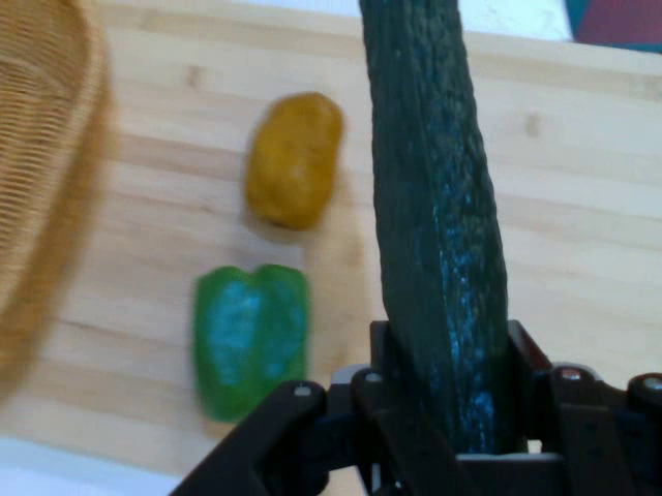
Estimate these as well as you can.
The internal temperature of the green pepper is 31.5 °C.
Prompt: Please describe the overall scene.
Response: A black gripper holds a long, dark green cucumber close to the camera. Beneath it, a brownish yellow potato and a green pepper rest on a light wooden surface. Part of a woven wicker basket is visible at the left edge.

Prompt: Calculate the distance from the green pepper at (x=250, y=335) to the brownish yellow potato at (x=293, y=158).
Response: 0.113 meters.

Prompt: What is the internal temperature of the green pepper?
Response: 31.5 °C

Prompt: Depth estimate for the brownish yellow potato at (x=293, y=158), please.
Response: 0.373 meters.

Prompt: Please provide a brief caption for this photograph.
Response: Robotic gripper holding a cucumber above vegetables

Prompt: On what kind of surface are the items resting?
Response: A light wooden surface

